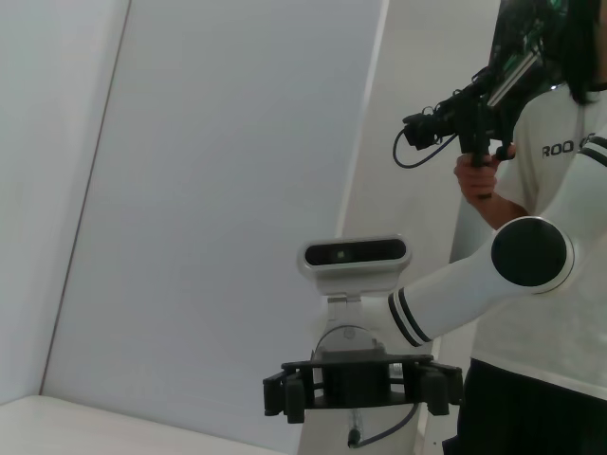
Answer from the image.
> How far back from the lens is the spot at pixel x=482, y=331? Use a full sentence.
The camera sees the spot at pixel x=482, y=331 at a depth of 1167 millimeters.
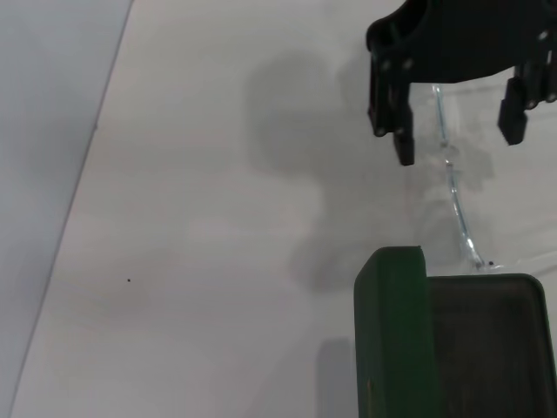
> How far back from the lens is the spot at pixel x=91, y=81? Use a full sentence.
The camera sees the spot at pixel x=91, y=81 at a depth of 435 millimeters.
